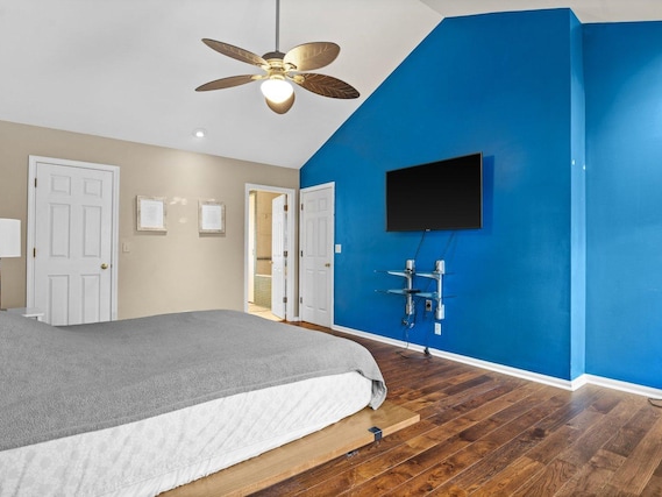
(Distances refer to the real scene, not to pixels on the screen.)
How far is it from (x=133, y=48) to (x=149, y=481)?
352cm

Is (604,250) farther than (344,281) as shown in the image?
No

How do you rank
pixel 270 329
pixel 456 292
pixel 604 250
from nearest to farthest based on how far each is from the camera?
pixel 270 329, pixel 604 250, pixel 456 292

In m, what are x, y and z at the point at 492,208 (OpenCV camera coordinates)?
(1.52, -0.37, 3.64)

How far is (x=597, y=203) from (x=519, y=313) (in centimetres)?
114

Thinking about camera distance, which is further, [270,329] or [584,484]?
[270,329]

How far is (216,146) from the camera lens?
5145 mm

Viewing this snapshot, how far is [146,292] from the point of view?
4.77 m

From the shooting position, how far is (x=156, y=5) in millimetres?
3257

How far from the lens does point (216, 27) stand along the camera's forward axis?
11.6 ft

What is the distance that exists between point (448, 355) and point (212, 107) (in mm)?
3735

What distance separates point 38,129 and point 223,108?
1.85m

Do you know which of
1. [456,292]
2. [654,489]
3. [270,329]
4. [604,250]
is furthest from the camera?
[456,292]

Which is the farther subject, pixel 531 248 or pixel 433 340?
pixel 433 340

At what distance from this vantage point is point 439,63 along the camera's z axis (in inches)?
162

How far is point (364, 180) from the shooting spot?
16.4 ft

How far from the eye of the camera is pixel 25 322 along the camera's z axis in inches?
88.2

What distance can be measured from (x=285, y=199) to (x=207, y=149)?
55.9 inches

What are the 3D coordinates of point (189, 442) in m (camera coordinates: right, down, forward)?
(-0.59, 0.81, 1.66)

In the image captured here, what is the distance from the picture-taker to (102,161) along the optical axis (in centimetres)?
453

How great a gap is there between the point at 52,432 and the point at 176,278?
3761mm

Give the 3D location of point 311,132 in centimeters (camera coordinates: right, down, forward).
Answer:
(-26, -158, 538)

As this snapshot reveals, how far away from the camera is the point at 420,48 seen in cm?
429
